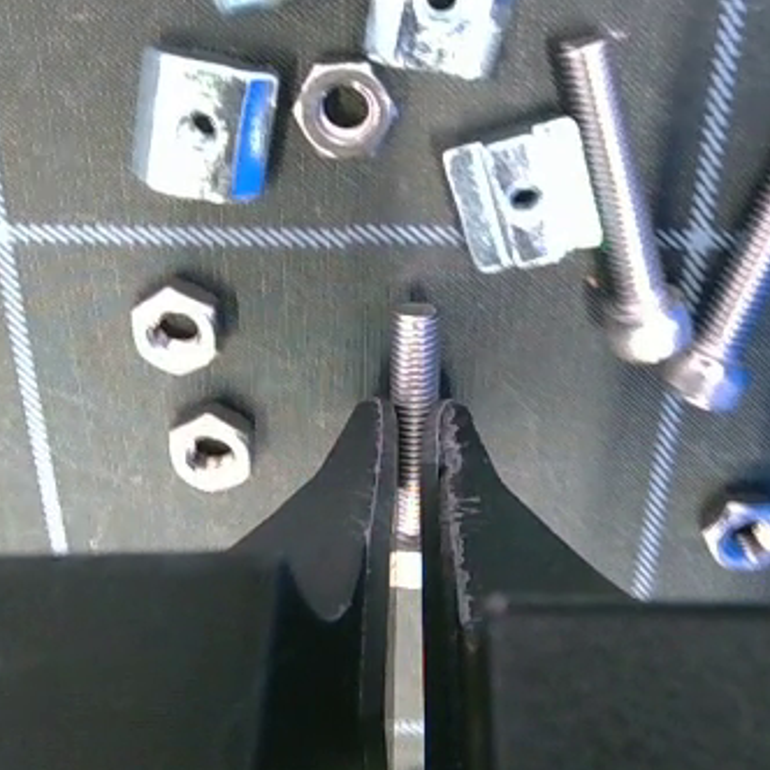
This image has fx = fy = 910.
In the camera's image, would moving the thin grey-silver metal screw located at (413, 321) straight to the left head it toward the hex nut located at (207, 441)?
Yes
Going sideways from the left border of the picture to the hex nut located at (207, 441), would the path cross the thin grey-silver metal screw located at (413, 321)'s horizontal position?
No
